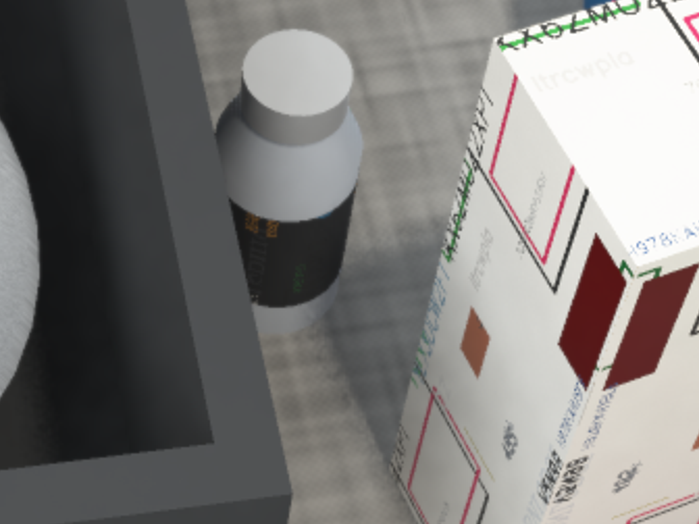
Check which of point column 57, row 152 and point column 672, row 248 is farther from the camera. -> Point column 57, row 152.
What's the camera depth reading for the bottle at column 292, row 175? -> 62.1 cm.
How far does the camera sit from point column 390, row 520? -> 65.1 cm.
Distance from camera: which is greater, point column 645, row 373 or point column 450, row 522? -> Point column 450, row 522.
